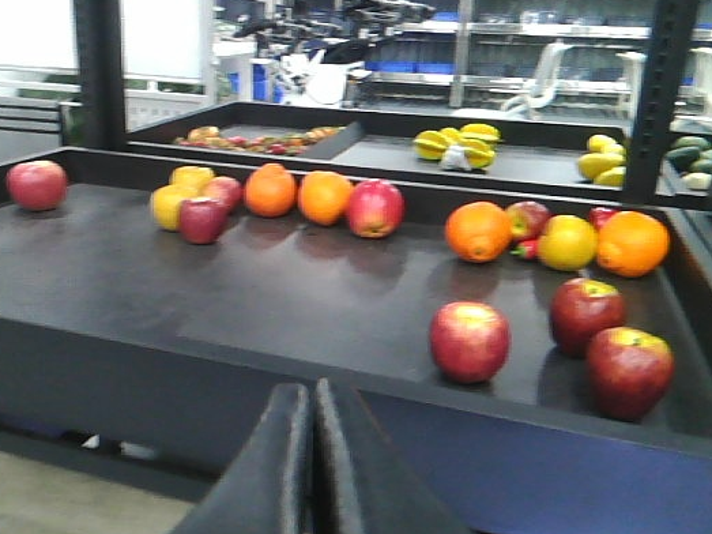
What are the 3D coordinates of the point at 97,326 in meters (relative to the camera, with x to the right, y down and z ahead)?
(-0.240, 0.055, 0.613)

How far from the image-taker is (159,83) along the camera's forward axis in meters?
2.105

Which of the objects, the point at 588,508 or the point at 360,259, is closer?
the point at 588,508

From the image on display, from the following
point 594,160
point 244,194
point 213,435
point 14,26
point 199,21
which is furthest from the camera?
point 14,26

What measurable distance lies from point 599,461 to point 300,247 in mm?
641

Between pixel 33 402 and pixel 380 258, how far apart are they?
54.4cm

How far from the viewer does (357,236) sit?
1132 millimetres

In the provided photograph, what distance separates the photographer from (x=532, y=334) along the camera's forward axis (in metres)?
0.810

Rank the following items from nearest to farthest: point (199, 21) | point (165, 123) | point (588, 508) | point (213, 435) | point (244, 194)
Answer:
point (588, 508)
point (213, 435)
point (244, 194)
point (165, 123)
point (199, 21)

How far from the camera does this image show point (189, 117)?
1.822 meters

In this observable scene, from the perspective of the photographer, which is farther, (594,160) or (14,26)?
(14,26)

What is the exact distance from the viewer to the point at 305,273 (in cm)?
95.8

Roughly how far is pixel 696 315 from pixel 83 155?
1.116 meters

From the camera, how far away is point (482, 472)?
1.744ft

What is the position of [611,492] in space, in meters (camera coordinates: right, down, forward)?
(0.184, 0.163, 0.507)

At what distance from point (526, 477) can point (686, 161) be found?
128.2 cm

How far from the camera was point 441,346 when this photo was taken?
2.215 ft

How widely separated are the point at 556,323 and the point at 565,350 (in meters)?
0.032

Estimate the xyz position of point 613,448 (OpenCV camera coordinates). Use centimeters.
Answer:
(18.1, 12.9, 49.5)

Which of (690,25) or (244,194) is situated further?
(244,194)

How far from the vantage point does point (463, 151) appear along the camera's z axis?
1.608 meters

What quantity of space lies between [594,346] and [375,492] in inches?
23.89

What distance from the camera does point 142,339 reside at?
0.592 metres
